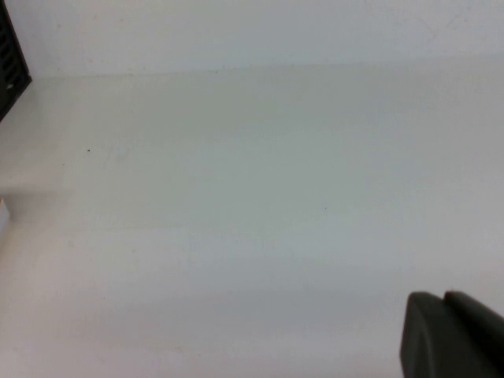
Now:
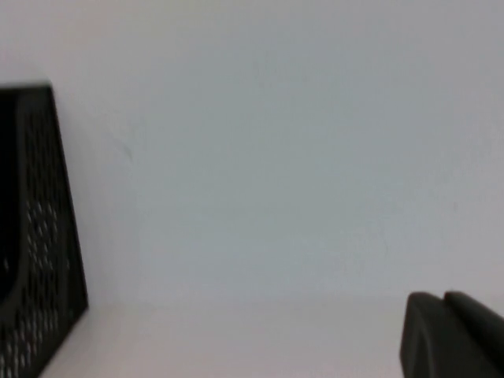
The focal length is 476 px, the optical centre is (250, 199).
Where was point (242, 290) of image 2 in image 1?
[203, 65]
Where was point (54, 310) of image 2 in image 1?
out of view
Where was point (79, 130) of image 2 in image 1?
out of view
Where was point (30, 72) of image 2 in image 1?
out of view
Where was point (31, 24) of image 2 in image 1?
out of view
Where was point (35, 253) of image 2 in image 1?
out of view
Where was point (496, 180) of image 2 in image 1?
out of view
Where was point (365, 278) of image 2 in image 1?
[338, 47]
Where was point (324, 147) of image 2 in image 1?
out of view
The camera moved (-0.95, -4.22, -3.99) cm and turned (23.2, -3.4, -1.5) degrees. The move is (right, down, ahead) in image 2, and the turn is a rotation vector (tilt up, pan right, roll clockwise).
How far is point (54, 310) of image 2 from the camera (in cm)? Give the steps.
Same point in image 1: out of view, so can't triangulate
Estimated depth ≈ 55.3 cm
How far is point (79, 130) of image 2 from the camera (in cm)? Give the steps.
Same point in image 1: out of view, so can't triangulate
Estimated depth ≈ 57.9 cm
